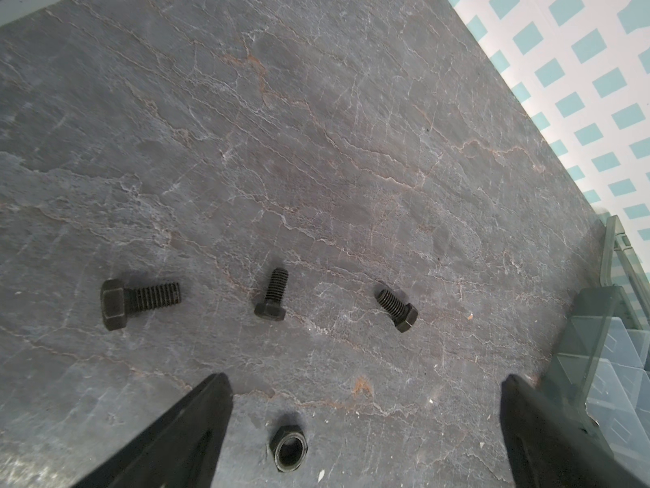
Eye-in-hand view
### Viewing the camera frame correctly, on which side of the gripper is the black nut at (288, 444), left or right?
Left.

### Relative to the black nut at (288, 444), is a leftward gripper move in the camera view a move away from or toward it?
Toward.

